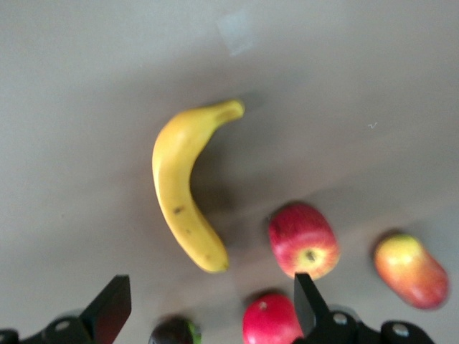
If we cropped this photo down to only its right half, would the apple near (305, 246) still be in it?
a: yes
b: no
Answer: a
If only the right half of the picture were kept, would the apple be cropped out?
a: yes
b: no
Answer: b
